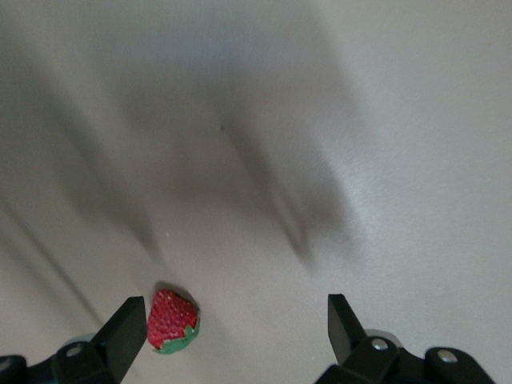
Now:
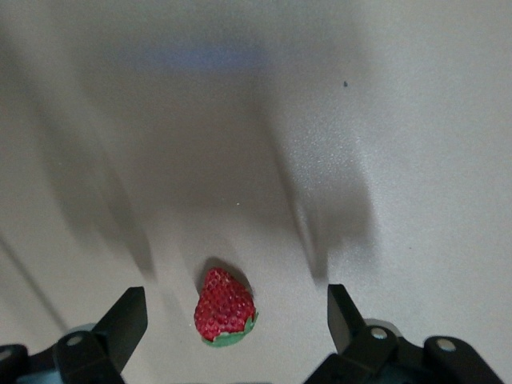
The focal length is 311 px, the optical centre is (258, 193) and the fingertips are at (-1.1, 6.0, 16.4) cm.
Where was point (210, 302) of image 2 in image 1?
[154, 317]
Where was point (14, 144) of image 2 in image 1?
out of view
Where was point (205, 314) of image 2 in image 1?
[151, 327]
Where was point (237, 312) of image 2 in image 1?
[177, 322]
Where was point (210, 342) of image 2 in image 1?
[157, 350]
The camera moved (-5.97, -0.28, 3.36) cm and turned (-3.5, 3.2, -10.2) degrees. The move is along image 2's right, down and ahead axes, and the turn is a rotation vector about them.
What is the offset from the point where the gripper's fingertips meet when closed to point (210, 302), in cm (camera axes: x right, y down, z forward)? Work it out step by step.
Same point in image 1: (154, 317)
Lens distortion: small
With the camera's turn undone = (154, 317) rotated by (3.5, -3.2, 10.2) degrees = (118, 276)
Disparity in x = 118 - 210 = -92 px
Pixels from centre = 118 - 258 = -140 px
Depth = (focal length × move right - pixels from centre × move ahead) / disparity = (311 × (-5.97) - (-140) × 3.36) / (-92) = (-1856.67 - (-470.4)) / (-92) = -1386.27 / (-92) = 15.1 cm
Right of the camera = (x - centre x) × depth / focal length = (210 - 258) × 15.1 / 311 = -2.3 cm
Down from the camera = (y - centre y) × depth / focal length = (302 - 193) × 15.1 / 311 = 5.3 cm
From the fingertips = (right, down, depth) - fingertips = (-2.3, 5.3, 15.1) - (-1.1, 6.0, 16.4) = (-1.2, -0.7, -1.3) cm
Between the fingers? yes
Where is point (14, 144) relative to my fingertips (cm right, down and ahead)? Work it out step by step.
Same point in image 1: out of view, so can't triangulate
Depth ≈ 15.4 cm
Right of the camera = (x - centre x) × depth / focal length = (14 - 258) × 15.4 / 311 = -12.1 cm
Down from the camera = (y - centre y) × depth / focal length = (144 - 193) × 15.4 / 311 = -2.4 cm
From the fingertips = (right, down, depth) - fingertips = (-12.1, -2.4, 15.4) - (-1.1, 6.0, 16.4) = (-11.0, -8.4, -1.0) cm
Between the fingers? no
